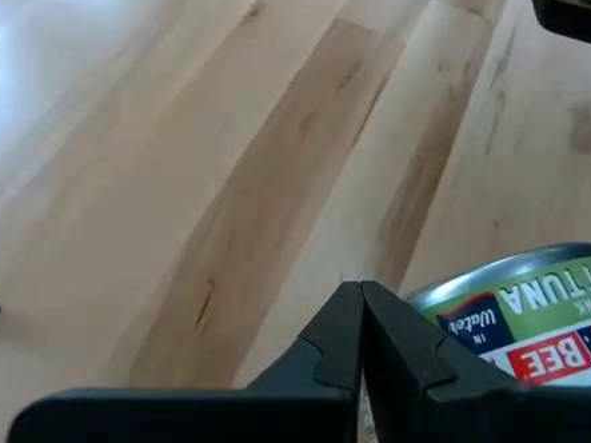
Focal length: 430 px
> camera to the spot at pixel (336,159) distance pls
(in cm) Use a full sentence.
The spot at pixel (336,159) is at a depth of 20.4 cm.
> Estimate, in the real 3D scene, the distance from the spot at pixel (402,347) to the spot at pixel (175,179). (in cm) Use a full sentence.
The direct distance between the spot at pixel (402,347) and the spot at pixel (175,179) works out to 14.7 cm.
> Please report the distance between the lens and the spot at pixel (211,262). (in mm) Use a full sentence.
From where the picture was taken, the spot at pixel (211,262) is about 177 mm away.
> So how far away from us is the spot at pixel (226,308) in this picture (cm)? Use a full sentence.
From the lens, the spot at pixel (226,308) is about 16.9 cm away.
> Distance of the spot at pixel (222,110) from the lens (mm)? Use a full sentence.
The spot at pixel (222,110) is at a depth of 212 mm.
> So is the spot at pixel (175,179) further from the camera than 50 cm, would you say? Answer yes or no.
No
